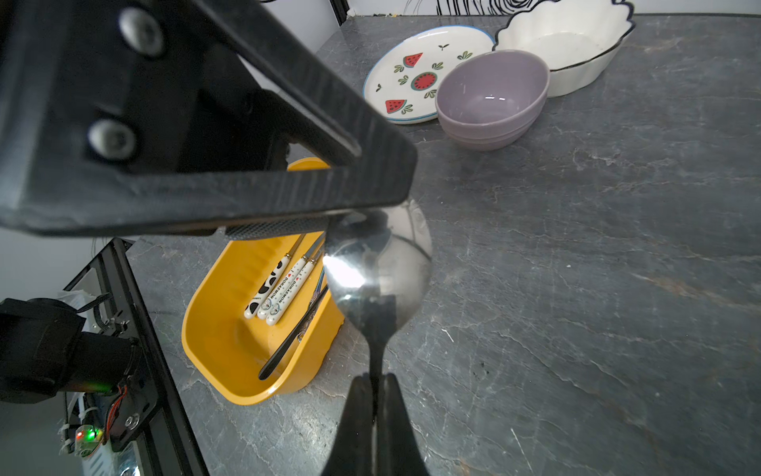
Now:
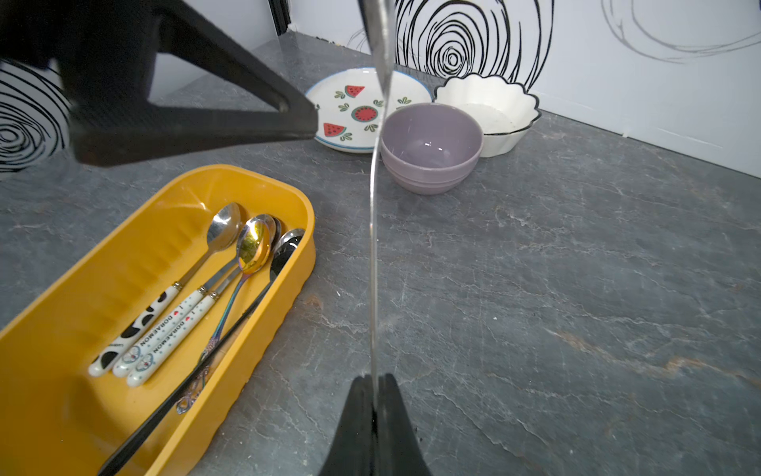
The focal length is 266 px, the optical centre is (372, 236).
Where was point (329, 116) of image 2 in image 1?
[390, 93]
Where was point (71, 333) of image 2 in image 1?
[231, 290]
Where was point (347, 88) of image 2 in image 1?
[406, 59]
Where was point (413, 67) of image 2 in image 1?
[476, 13]
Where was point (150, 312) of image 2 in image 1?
[273, 275]
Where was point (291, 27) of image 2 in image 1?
[350, 13]
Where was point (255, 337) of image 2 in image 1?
hidden
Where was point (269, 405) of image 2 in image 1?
[359, 340]
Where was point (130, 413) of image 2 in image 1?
[270, 342]
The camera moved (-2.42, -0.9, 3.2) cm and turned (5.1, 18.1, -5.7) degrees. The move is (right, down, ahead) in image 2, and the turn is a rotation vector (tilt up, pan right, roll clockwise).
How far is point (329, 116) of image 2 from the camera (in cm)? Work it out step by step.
Same point in image 1: (390, 93)
Lens distortion: small, but non-square pixels can throw off triangulation
Estimated depth ≈ 41.9 cm
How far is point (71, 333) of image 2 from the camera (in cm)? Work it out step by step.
Same point in image 1: (231, 290)
Lens distortion: small
With the camera's turn undone = (231, 290) rotated by (-5.1, -18.1, 5.7) degrees = (82, 310)
Shift in y = 310 - 333 = -23 px
Pixels from centre = 310 - 236 = 74 px
Depth = (focal length * move down - pixels from centre * move ahead) / shift = (266 * (-0.9) - 74 * 3.2) / (-23) = (-239.4 - 236.8) / (-23) = -476.2 / (-23) = 20.7 cm
